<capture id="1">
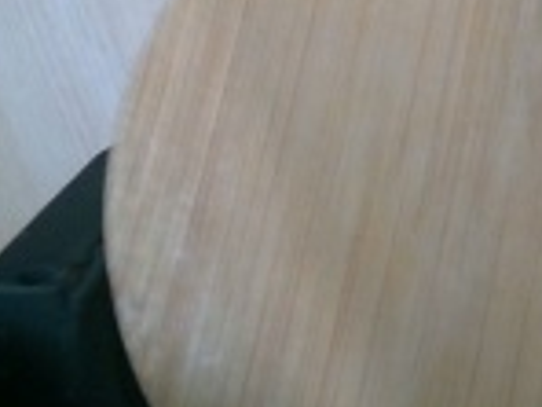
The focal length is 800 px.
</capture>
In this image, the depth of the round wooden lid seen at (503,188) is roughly 2.5 in.
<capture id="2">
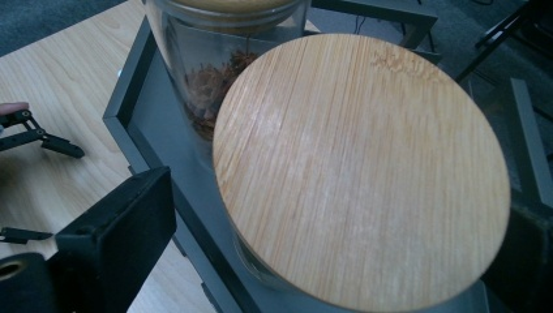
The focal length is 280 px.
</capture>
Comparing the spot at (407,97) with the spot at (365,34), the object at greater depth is the spot at (365,34).
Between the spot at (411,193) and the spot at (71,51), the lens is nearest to the spot at (411,193).
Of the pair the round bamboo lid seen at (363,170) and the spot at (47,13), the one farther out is the spot at (47,13).
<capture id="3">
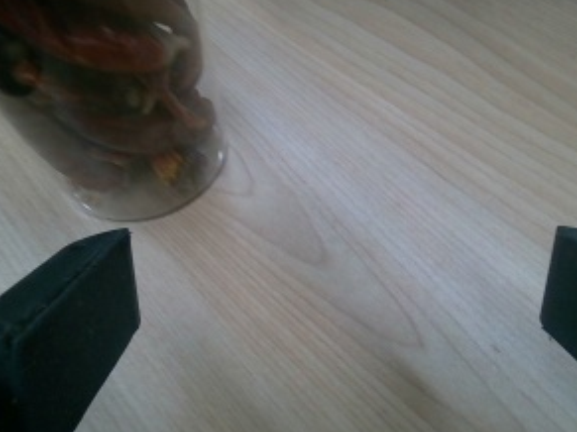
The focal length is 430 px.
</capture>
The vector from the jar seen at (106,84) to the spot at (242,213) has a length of 2.5 in.
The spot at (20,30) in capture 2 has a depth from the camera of 45.0 in.
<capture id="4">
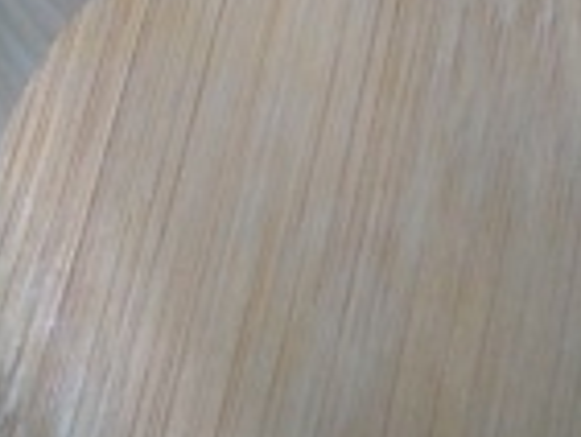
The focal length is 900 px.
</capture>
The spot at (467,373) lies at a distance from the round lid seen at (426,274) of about 0.3 in.
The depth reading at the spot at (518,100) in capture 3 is 6.9 in.
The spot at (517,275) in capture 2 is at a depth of 2.5 in.
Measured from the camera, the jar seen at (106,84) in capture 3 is 4.0 in away.
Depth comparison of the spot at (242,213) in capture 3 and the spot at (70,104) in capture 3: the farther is the spot at (242,213) in capture 3.
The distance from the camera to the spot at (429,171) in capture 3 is 6.2 in.
